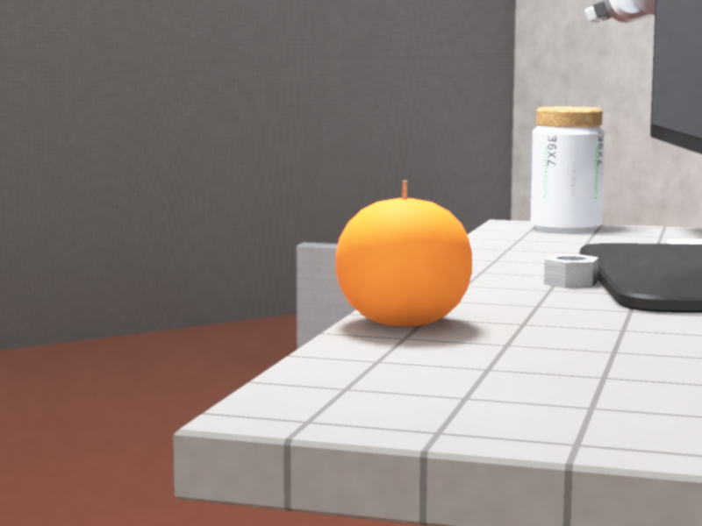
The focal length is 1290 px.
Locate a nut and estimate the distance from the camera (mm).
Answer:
(570, 271), 836 mm

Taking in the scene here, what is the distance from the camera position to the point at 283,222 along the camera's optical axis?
177.75 inches

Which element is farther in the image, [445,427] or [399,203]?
[399,203]

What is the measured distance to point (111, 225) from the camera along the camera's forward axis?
4167 millimetres

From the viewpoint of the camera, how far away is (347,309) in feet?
12.776

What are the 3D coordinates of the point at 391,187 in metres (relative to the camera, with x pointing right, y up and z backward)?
(0.150, 0.279, -4.745)

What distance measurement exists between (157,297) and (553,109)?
10.886ft

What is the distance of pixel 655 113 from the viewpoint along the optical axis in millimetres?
1085

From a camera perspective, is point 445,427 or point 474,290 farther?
point 474,290

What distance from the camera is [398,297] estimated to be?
0.686 meters

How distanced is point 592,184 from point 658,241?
0.251ft

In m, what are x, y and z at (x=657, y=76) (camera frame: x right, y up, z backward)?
(0.255, 0.155, -1.075)

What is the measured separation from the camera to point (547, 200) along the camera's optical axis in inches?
42.88

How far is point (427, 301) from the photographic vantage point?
0.689 meters

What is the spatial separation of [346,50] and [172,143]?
2.435 ft

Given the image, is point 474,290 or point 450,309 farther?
point 474,290

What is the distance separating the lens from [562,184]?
42.54 inches

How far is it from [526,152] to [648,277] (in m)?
4.195
